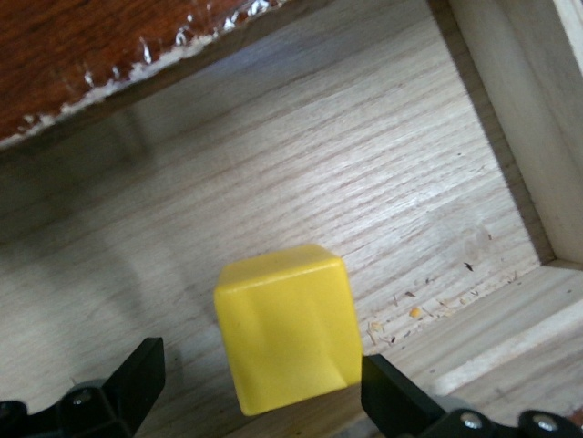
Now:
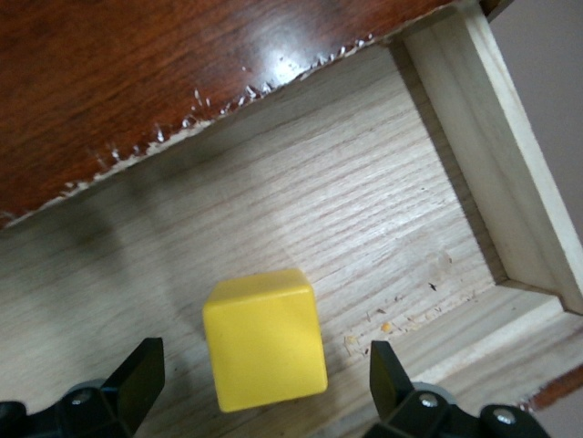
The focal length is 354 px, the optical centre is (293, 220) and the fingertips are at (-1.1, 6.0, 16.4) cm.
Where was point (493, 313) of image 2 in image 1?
[543, 296]
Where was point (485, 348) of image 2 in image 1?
[538, 336]
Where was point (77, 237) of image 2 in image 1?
[65, 209]
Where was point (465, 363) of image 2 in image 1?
[513, 354]
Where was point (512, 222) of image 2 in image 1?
[569, 189]
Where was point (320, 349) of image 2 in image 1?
[356, 334]
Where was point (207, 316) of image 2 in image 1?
[219, 302]
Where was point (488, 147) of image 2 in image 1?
[545, 98]
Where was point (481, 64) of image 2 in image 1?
out of view
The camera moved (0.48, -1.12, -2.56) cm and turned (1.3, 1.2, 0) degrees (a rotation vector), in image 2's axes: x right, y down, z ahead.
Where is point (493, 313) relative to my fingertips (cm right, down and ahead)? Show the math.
In image 1: (543, 296)
Lens distortion: small
Corrected for the turn = (543, 296) rotated by (-1.3, -1.2, 0) degrees = (533, 303)
Shift in x = 533 − 493 = 40 px
Pixels from centre = 533 − 293 = 240 px
Depth = (focal length × move right − pixels from centre × move ahead) ÷ shift = (354 × 0.48 − 240 × (-2.56)) ÷ 40 = (169.92 − (-614.4)) ÷ 40 = 784.32 ÷ 40 = 19.6 cm
Right of the camera = (x − centre x) × depth ÷ focal length = (493 − 293) × 19.6 ÷ 354 = 11.1 cm
Down from the camera = (y − centre y) × depth ÷ focal length = (313 − 220) × 19.6 ÷ 354 = 5.1 cm
From the fingertips = (right, down, depth) − fingertips = (11.1, 5.1, 19.6) − (-1.1, 6.0, 16.4) = (12.2, -0.9, 3.2) cm
Would closing now pinch that exact spot? no
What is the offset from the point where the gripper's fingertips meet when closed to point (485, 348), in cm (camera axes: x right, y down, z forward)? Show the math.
In image 1: (538, 336)
Lens distortion: small
Corrected for the turn = (538, 336) rotated by (-1.3, -1.2, 0) degrees = (529, 343)
Shift in x = 529 − 485 = 44 px
Pixels from centre = 529 − 293 = 236 px
Depth = (focal length × move right − pixels from centre × move ahead) ÷ shift = (354 × 0.48 − 236 × (-2.56)) ÷ 44 = (169.92 − (-604.16)) ÷ 44 = 774.08 ÷ 44 = 17.6 cm
Right of the camera ≈ 9.7 cm
Down from the camera ≈ 6.4 cm
From the fingertips = (right, down, depth) − fingertips = (9.7, 6.4, 17.6) − (-1.1, 6.0, 16.4) = (10.8, 0.4, 1.2) cm
Would closing now pinch that exact spot? no
